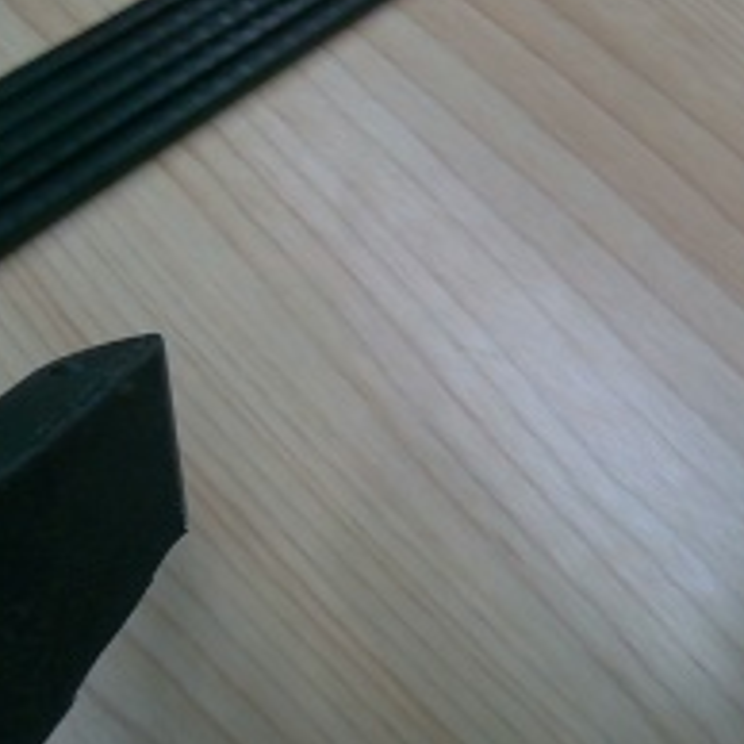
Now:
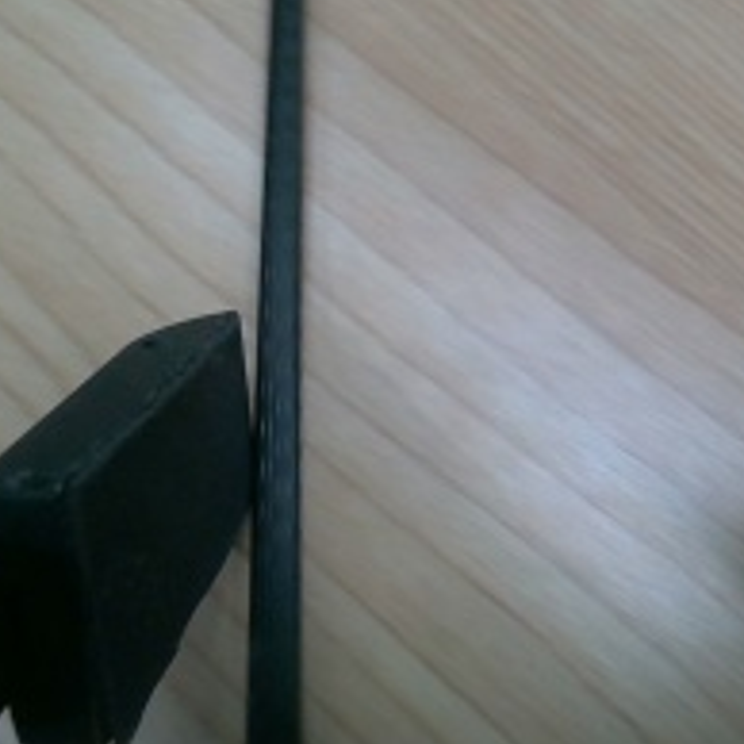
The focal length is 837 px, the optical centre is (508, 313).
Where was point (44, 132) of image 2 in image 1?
[538, 252]
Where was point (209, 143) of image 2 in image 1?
[677, 276]
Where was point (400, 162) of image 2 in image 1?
out of view
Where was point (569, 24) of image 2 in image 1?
out of view
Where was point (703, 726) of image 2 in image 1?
out of view
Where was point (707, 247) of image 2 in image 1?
out of view
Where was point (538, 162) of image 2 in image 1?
out of view
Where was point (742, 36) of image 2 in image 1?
out of view
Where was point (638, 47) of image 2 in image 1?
out of view
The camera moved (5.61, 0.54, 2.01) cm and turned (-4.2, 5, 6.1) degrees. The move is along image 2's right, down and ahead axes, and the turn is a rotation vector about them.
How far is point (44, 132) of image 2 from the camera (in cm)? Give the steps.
In image 1: (538, 252)
Lens distortion: small
With the camera's turn undone = (538, 252) rotated by (4.2, -5, -6.1) degrees = (455, 191)
Shift in x = 455 − 44 = 411 px
Pixels from centre = 455 − 508 = -53 px
Depth = (focal length × move right − pixels from centre × move ahead) / shift = (837 × 5.61 − (-53) × 2.01) / 411 = (4695.57 − (-106.53)) / 411 = 4802.1 / 411 = 11.7 cm
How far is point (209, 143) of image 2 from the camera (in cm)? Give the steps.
In image 1: (677, 276)
Lens distortion: small
With the camera's turn undone = (677, 276) rotated by (4.2, -5, -6.1) degrees = (595, 201)
Shift in x = 595 − 209 = 386 px
Pixels from centre = 595 − 508 = 87 px
Depth = (focal length × move right − pixels from centre × move ahead) / shift = (837 × 5.61 − 87 × 2.01) / 386 = (4695.57 − 174.87) / 386 = 4520.7 / 386 = 11.7 cm
